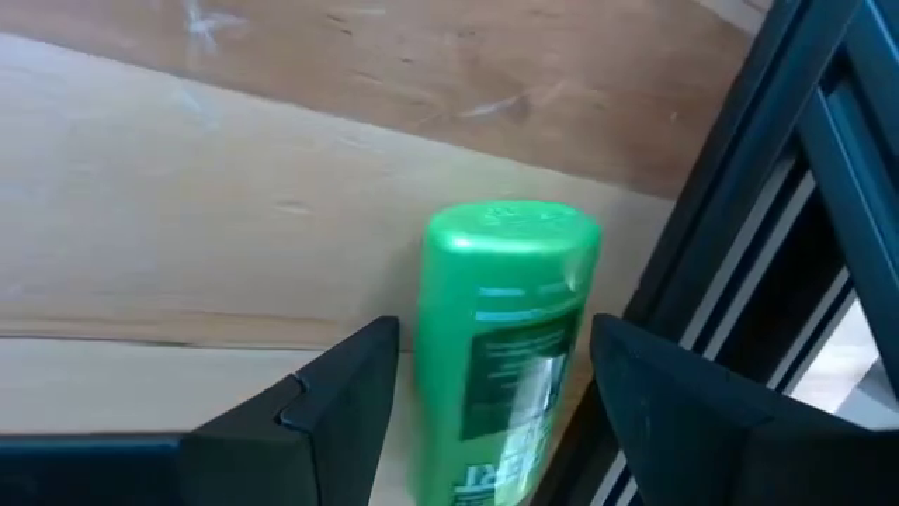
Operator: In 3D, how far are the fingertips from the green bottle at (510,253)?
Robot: 2.8 cm.
